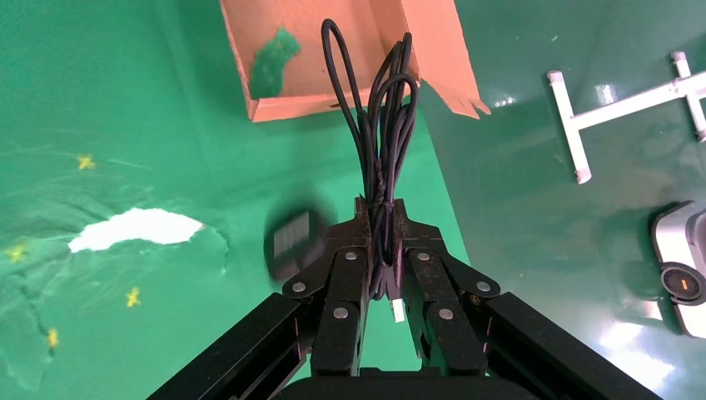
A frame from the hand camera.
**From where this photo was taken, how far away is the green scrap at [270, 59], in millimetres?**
roughly 373 mm

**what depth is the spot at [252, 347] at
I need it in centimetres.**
roughly 7.9 cm

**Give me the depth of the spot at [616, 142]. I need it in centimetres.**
roughly 129.2 cm

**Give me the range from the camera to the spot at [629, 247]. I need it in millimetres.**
roughly 1253 mm

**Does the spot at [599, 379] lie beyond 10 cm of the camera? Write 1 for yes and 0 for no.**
0

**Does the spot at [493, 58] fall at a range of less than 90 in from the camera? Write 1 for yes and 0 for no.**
1

